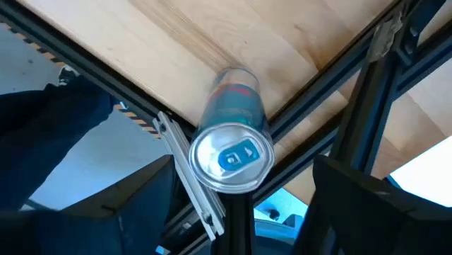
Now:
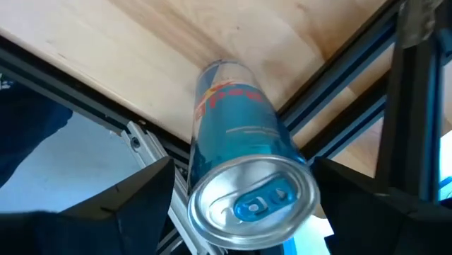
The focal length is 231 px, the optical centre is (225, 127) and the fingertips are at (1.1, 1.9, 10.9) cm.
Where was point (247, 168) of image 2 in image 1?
[227, 131]
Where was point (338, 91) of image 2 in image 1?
[328, 95]
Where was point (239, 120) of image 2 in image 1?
[229, 104]
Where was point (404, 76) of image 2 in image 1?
[363, 86]
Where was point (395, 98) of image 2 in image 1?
[353, 103]
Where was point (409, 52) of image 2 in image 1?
[371, 65]
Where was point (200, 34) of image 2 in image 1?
[217, 46]
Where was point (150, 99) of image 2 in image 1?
[176, 95]
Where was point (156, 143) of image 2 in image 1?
[178, 129]
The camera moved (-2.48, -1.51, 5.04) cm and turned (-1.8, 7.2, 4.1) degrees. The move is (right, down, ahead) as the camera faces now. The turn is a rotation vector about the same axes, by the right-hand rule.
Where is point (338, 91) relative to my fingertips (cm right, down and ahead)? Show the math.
In image 1: (328, 95)
Lens distortion: small
With the camera's turn undone = (328, 95) rotated by (1.8, -7.2, -4.1) degrees = (293, 83)
Disparity in x = 293 - 338 = -45 px
Pixels from centre = 293 - 225 = 68 px
Depth = (focal length * move right - pixels from centre * move ahead) / disparity = (231 * (-2.48) - 68 * 5.04) / (-45) = (-572.88 - 342.72) / (-45) = -915.6 / (-45) = 20.3 cm
Right of the camera = (x - centre x) * depth / focal length = (338 - 225) * 20.3 / 231 = 9.9 cm
Down from the camera = (y - centre y) * depth / focal length = (91 - 127) * 20.3 / 231 = -3.2 cm
From the fingertips = (right, down, depth) - fingertips = (9.9, -3.2, 20.3) - (1.1, 1.9, 10.9) = (8.8, -5.1, 9.4) cm
Between the fingers? no
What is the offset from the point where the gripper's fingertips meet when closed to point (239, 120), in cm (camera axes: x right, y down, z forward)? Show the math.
In image 1: (229, 104)
Lens distortion: small
With the camera's turn undone = (229, 104) rotated by (1.8, -7.2, -4.1) degrees = (198, 97)
Disparity in x = 198 - 239 = -41 px
Pixels from centre = 198 - 225 = -27 px
Depth = (focal length * move right - pixels from centre * move ahead) / disparity = (231 * (-2.48) - (-27) * 5.04) / (-41) = (-572.88 - (-136.08)) / (-41) = -436.8 / (-41) = 10.7 cm
Right of the camera = (x - centre x) * depth / focal length = (239 - 225) * 10.7 / 231 = 0.6 cm
Down from the camera = (y - centre y) * depth / focal length = (120 - 127) * 10.7 / 231 = -0.3 cm
From the fingertips = (right, down, depth) - fingertips = (0.6, -0.3, 10.7) - (1.1, 1.9, 10.9) = (-0.5, -2.2, -0.2) cm
Between the fingers? no
